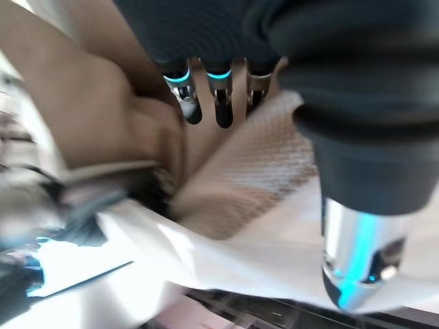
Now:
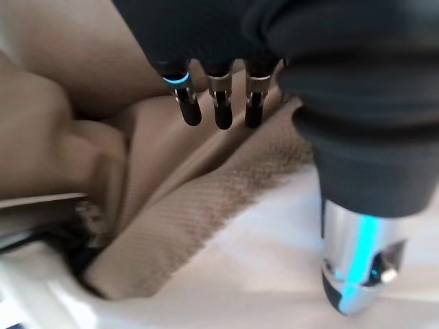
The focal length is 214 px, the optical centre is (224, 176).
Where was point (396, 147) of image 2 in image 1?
on the gripper
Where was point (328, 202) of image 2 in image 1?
on the gripper
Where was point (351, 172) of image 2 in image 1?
on the gripper
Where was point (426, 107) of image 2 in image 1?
on the gripper
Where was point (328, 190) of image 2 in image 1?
on the gripper
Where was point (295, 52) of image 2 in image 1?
on the gripper
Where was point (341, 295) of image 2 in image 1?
on the gripper
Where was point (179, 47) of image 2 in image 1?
on the gripper
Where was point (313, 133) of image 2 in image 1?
on the gripper
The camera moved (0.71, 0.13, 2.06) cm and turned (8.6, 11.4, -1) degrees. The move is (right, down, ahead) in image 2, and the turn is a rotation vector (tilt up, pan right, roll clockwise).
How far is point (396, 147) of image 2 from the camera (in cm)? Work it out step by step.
Match in image 1: it moves with the camera, so can't triangulate
Depth by eye ≈ 5.1 cm
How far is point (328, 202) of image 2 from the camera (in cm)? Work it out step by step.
Match in image 1: it moves with the camera, so can't triangulate
Depth by eye ≈ 7.2 cm
